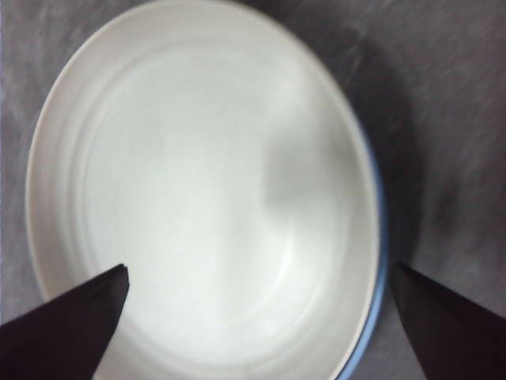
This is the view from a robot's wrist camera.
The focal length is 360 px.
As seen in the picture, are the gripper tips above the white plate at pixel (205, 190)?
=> No.
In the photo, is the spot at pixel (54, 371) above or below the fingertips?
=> The spot at pixel (54, 371) appears below the fingertips in the photo.
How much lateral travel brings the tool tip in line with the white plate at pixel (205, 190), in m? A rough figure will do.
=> Best guess: 0.03m to the left.
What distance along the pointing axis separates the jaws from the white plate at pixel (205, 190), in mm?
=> Roughly 82mm.
